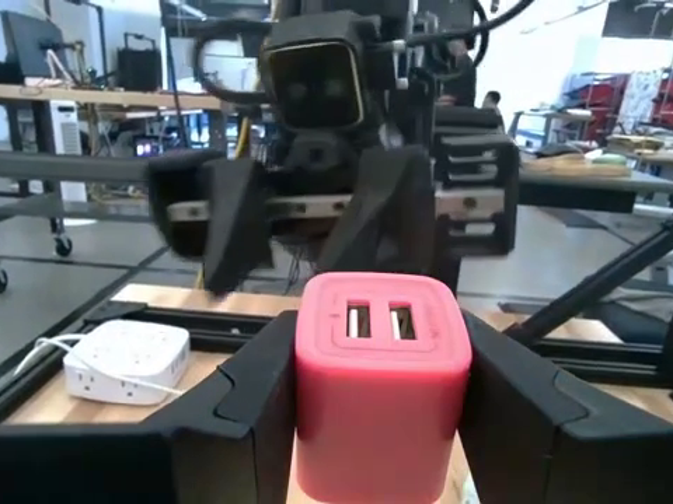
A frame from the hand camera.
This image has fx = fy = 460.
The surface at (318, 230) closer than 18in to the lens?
yep

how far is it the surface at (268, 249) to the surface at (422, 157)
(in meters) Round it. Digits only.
0.09

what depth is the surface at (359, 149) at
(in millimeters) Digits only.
226

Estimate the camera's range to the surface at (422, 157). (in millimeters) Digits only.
193

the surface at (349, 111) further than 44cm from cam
nope

